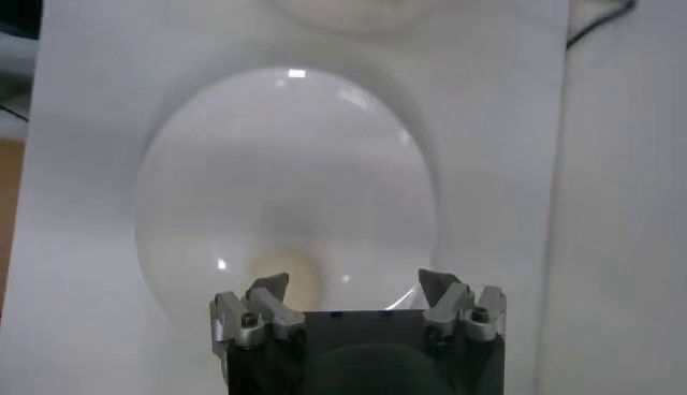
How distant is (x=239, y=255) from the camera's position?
381mm

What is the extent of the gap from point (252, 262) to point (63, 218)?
0.195 metres

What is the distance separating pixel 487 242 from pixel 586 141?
6.47 inches

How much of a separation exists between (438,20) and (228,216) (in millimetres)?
337

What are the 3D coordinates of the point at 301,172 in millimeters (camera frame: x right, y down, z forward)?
(-50, -35, 392)

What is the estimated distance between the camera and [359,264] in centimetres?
40.2

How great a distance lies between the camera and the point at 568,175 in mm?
440

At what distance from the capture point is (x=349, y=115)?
0.392 metres

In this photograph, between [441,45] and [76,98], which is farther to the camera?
[441,45]

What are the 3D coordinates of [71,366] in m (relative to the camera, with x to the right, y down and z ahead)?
(-0.280, 0.166, 0.357)

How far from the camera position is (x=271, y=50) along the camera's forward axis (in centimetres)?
39.1

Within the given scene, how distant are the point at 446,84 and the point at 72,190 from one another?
1.401 ft

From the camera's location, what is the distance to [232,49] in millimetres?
385

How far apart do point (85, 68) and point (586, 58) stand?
0.563 metres

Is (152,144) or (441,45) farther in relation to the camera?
(441,45)

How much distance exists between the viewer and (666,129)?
1.061 feet

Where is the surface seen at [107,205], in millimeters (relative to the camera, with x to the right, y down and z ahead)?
(-247, 2, 364)

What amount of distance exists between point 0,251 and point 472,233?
1.217m

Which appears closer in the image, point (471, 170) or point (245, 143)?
point (245, 143)

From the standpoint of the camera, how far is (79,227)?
359 mm

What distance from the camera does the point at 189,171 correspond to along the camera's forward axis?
1.197 ft
